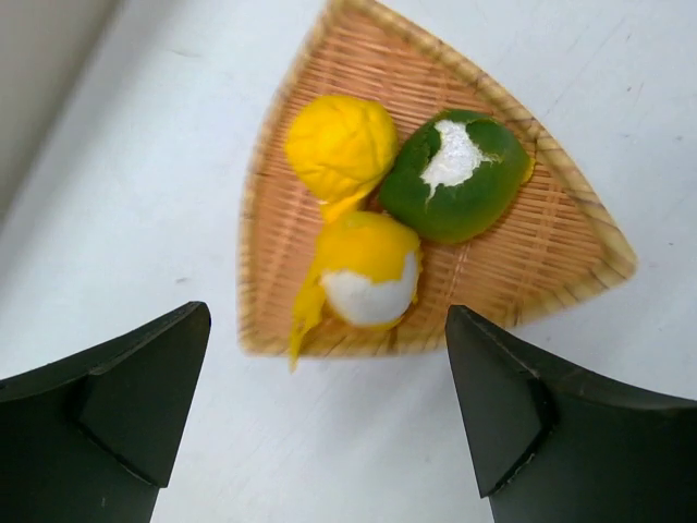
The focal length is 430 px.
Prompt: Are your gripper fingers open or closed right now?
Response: Open

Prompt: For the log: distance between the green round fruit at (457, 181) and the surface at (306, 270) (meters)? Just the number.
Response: 0.119

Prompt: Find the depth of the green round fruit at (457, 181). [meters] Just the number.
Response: 0.207

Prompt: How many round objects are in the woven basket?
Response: There are three round objects in the basket.

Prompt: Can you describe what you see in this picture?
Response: I see a triangular woven basket on a white surface holding two yellow round objects and a green one, with white patches showing on the green one and one of the yellow ones, and my two dark gripper fingers in the foreground.

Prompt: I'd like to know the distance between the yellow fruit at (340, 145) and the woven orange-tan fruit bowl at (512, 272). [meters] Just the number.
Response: 0.121

